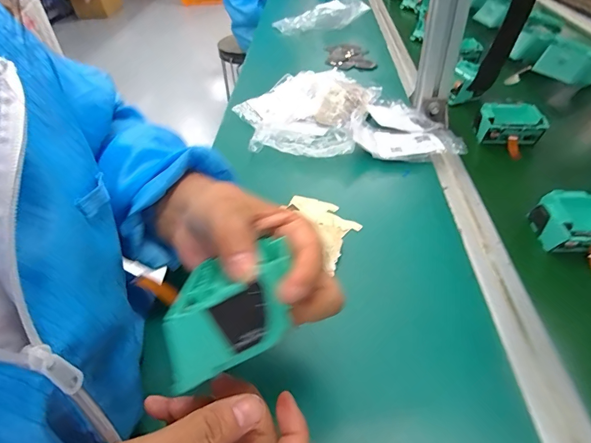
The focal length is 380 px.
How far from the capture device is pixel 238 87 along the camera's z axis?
1.588 meters

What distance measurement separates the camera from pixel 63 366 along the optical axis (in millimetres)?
178

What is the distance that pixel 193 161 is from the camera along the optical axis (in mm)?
292

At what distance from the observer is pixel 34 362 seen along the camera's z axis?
0.541 feet

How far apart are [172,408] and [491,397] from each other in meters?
0.233

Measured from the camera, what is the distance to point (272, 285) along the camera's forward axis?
18.8 cm

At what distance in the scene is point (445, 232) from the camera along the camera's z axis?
396 millimetres

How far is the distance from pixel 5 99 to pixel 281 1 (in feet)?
4.509

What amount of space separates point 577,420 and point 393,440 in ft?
0.434

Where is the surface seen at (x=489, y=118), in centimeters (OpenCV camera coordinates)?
(25.6, -13.6, 49.5)

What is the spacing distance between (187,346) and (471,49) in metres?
0.731

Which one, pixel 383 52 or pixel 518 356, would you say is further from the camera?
pixel 383 52

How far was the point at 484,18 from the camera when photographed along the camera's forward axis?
0.852 m

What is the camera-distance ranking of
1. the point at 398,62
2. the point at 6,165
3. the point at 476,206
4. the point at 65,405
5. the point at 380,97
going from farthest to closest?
1. the point at 398,62
2. the point at 380,97
3. the point at 476,206
4. the point at 65,405
5. the point at 6,165

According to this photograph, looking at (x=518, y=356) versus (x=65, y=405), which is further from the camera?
(x=518, y=356)

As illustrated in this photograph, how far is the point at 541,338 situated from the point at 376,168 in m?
0.250

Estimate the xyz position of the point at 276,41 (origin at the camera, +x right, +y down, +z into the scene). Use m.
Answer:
(-0.069, -0.665, 1.405)

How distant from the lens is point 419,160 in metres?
0.479

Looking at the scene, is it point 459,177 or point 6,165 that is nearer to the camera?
point 6,165

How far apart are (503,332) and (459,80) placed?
0.430 meters

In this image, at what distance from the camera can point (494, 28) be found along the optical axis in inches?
32.49

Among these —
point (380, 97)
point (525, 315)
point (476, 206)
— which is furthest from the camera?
point (380, 97)

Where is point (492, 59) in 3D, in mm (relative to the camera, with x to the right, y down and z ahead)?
(198, -163, 377)
